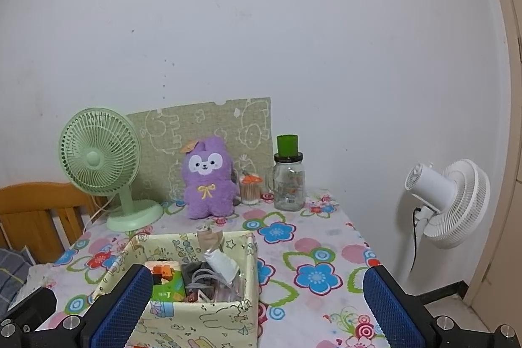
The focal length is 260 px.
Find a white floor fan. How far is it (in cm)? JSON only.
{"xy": [456, 195], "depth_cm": 60.0}
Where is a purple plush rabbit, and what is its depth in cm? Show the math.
Location: (206, 166)
Edge pixels: (183, 179), (230, 175)
Span in pixels = sqrt((230 - 183)^2 + (179 - 175)^2) = 47 px
Actual span ≈ 12.6 cm
Depth = focal length * actual span / span in pixels = 260 * 12.6 / 47 = 69.7 cm
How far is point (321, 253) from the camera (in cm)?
48.3
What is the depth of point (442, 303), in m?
1.07
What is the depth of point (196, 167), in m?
0.67
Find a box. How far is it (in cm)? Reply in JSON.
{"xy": [216, 328], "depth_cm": 26.2}
